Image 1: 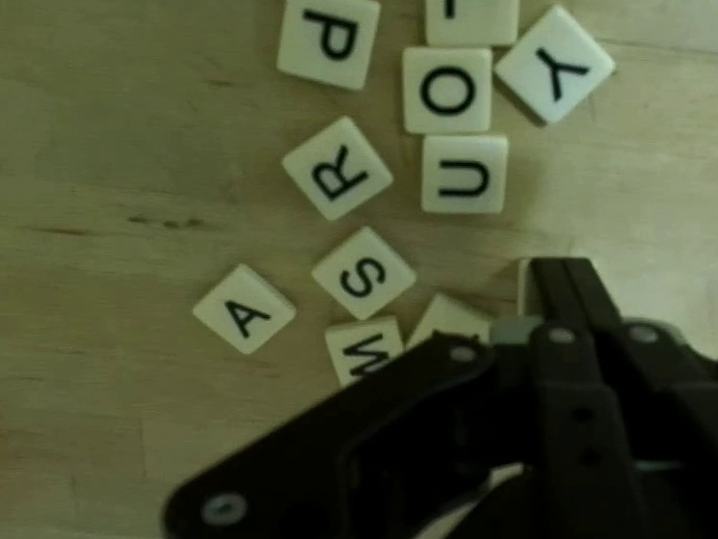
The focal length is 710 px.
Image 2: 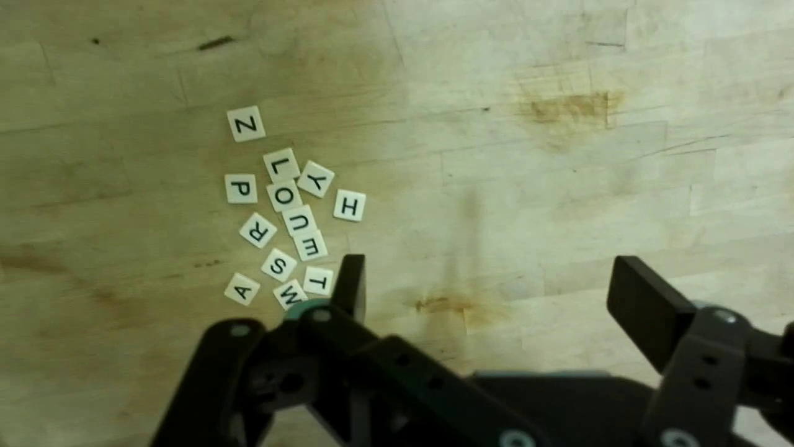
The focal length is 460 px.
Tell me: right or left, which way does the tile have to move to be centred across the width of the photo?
right
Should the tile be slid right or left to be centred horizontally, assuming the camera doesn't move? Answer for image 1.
left
